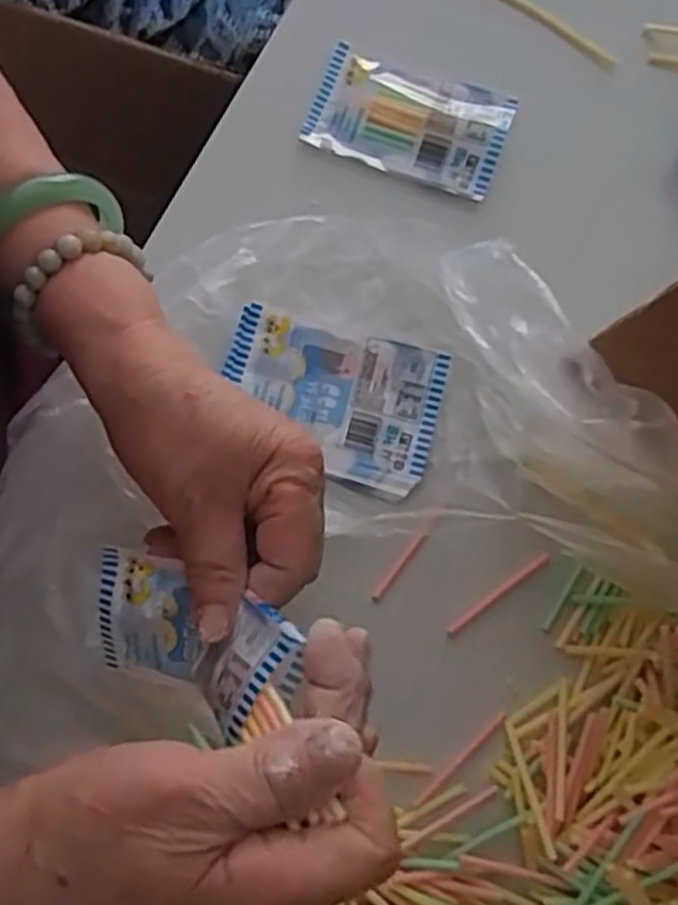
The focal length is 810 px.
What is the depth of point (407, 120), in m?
0.430
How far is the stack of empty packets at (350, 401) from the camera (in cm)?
40.0
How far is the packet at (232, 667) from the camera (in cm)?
31.4
